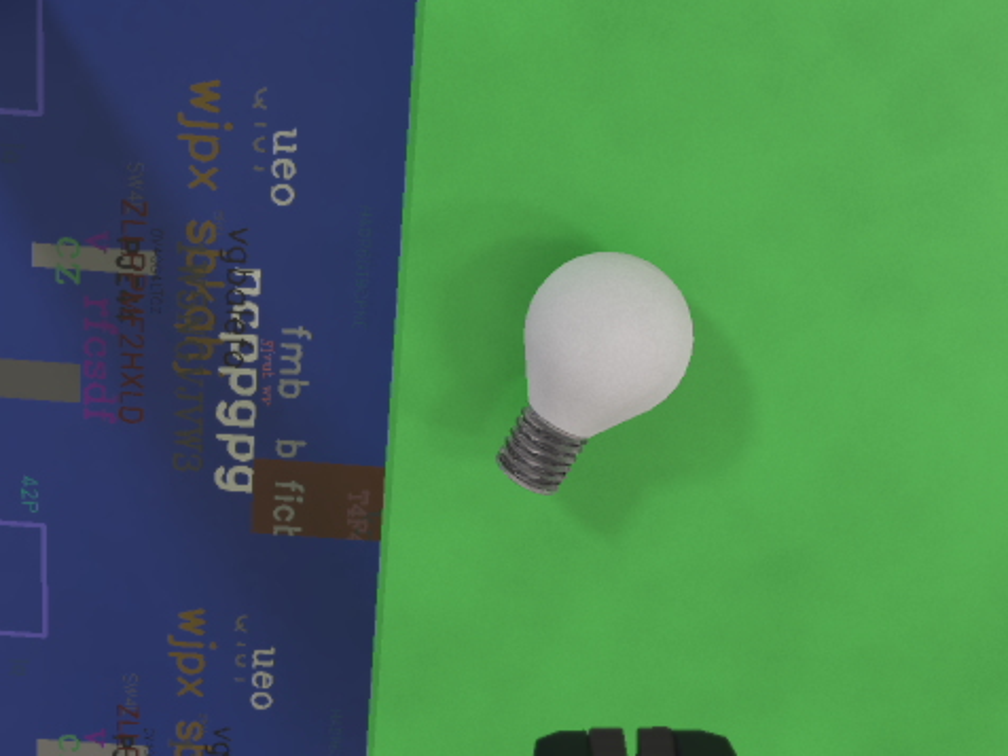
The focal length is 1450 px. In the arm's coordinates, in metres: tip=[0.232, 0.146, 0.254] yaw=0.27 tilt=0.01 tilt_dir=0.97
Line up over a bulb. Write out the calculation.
Bulb: at (594, 361)
Where the gripper would land: (509, 91)
Error right in the image ≈ 0.016 m
Error up in the image ≈ -0.051 m
Image right, in the arm's axes = (cos(yaw), sin(yaw)) = (cos(0.27), sin(0.27)) = (0.964, 0.267)
Image up, in the arm's axes = (-sin(yaw), cos(yaw)) = (-0.267, 0.964)
Move = error right · image right + error up · image up = 0.016 · (0.964, 0.267) + (-0.051) · (-0.267, 0.964) = (0.029, -0.045) m
Goal = tip + move = (0.232, 0.146) + (0.029, -0.045) = (0.261, 0.101) m
Distance to move = √(0.029² + (-0.045)²) = 0.054 m
Lined up before the move (within 0.02 m)? 0.054 ≥ 0.02, so no
